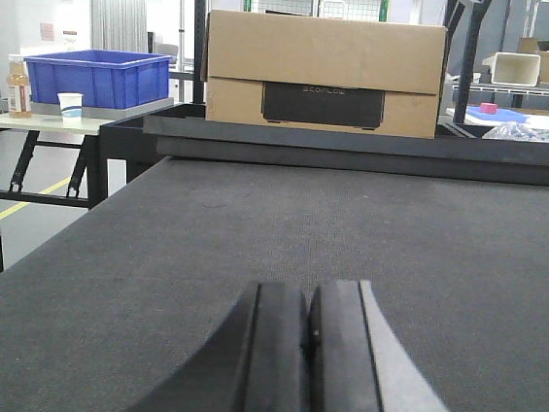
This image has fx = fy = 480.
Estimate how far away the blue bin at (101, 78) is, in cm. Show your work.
True span ≈ 46.0 cm
Edges: (28, 75), (168, 82)
Span in the image = √((168 − 28)² + (82 − 75)²) = 140 px
Depth = focal length × true span / span in the image = 480 × 46.0 / 140 = 157.7 cm
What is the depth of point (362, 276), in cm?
52.4
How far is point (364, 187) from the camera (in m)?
0.86
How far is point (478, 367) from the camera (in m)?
0.39
